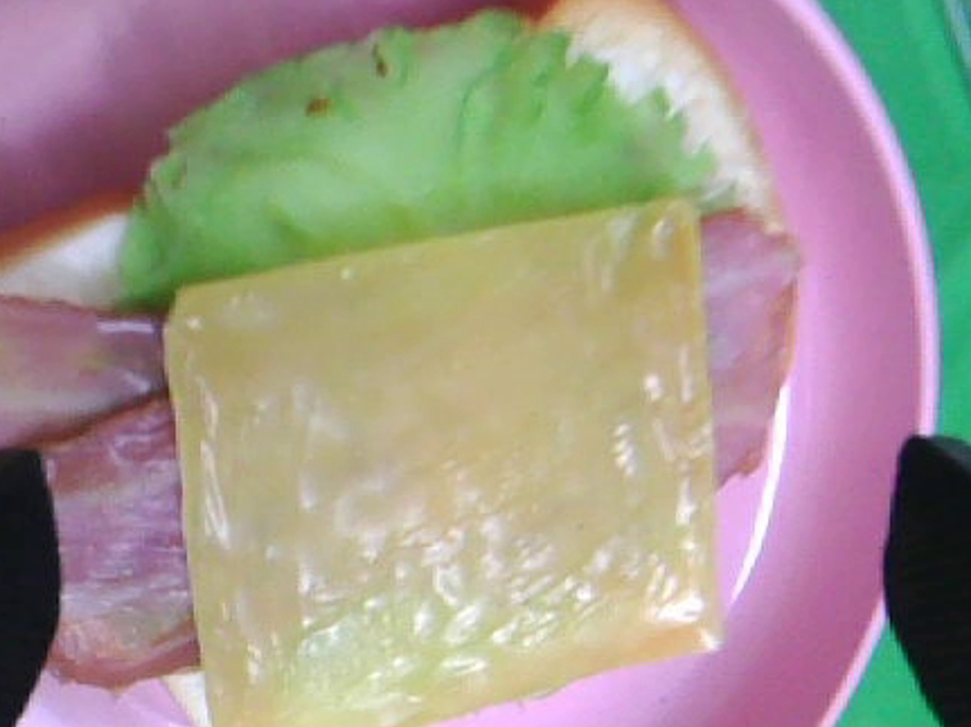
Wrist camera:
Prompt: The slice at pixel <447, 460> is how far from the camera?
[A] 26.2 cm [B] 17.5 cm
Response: [B] 17.5 cm

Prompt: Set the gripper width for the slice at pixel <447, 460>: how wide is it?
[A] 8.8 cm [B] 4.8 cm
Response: [A] 8.8 cm

